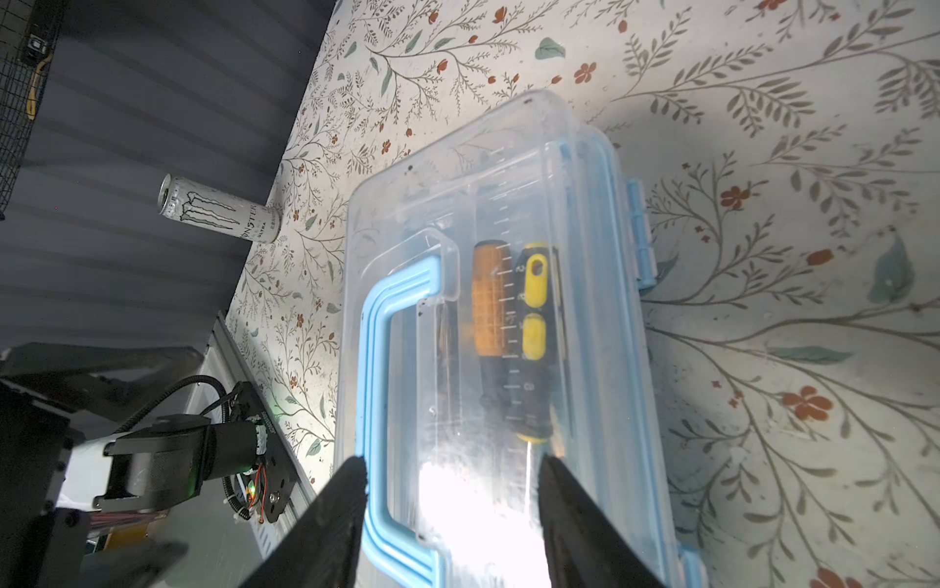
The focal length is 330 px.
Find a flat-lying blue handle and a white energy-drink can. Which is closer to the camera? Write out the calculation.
Flat-lying blue handle: pixel (399, 556), depth ~ 13.9 cm
White energy-drink can: pixel (191, 203), depth ~ 44.9 cm
Compare the depths: 13.9 < 44.9
Closer to the camera: flat-lying blue handle
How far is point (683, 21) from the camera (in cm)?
22.2
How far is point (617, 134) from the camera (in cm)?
23.6
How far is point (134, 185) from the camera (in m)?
0.51
